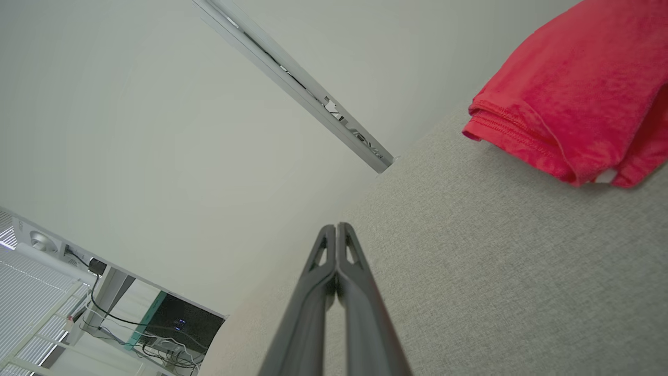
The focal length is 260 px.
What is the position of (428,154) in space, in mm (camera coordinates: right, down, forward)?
(139, -75, 376)

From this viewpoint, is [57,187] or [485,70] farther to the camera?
[57,187]

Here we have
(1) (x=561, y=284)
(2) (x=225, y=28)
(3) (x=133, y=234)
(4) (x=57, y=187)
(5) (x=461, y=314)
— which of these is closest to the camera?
(1) (x=561, y=284)

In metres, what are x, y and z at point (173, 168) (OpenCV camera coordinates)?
(-0.494, -0.117, 0.791)

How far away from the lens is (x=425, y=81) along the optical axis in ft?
2.124

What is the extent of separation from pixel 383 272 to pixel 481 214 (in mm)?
118

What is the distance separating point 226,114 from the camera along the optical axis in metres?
0.711

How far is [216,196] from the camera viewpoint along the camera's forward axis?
83.4 cm

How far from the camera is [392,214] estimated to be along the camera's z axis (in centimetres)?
35.1

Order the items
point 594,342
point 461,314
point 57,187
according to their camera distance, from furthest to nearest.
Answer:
point 57,187 → point 461,314 → point 594,342

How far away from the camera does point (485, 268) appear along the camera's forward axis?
0.204m

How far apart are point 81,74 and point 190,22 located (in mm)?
348

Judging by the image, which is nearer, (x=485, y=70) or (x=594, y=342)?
(x=594, y=342)

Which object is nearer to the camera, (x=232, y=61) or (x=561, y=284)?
(x=561, y=284)

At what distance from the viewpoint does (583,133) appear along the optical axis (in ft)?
0.547

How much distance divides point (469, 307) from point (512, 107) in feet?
0.553

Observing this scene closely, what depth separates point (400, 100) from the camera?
0.675 meters

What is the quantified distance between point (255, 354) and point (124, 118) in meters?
0.740

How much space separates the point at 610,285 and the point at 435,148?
0.264 metres

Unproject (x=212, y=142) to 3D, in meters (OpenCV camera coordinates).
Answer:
(-0.353, -0.186, 0.750)

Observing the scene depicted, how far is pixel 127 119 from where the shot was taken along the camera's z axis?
0.721 m

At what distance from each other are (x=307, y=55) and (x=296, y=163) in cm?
28.3

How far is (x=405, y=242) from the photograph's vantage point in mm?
294
